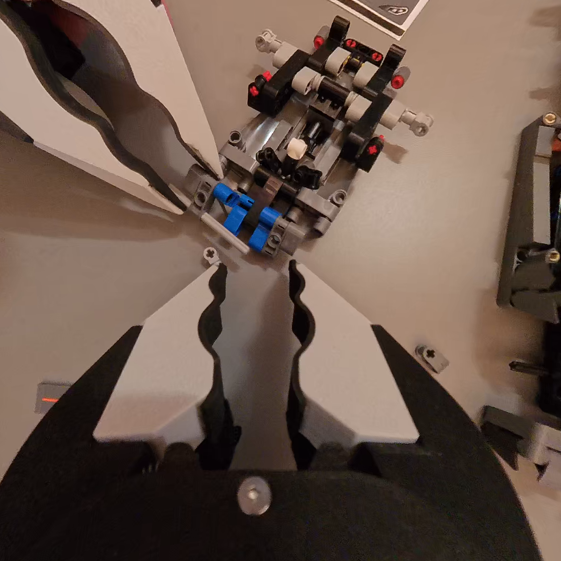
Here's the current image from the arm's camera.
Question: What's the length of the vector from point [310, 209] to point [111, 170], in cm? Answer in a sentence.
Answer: Point [310, 209] and point [111, 170] are 9.5 cm apart.

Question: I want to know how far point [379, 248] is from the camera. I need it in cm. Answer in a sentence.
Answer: The camera sees point [379, 248] at a depth of 16.9 cm.

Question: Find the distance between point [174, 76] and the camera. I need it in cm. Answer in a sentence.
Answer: From where the picture was taken, point [174, 76] is about 11.5 cm away.

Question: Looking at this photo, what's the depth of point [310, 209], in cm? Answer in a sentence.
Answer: The z-distance from the camera to point [310, 209] is 15.6 cm.

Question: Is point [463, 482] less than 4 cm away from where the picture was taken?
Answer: No.

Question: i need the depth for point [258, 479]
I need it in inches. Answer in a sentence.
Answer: The estimated depth of point [258, 479] from the camera is 2.0 in.

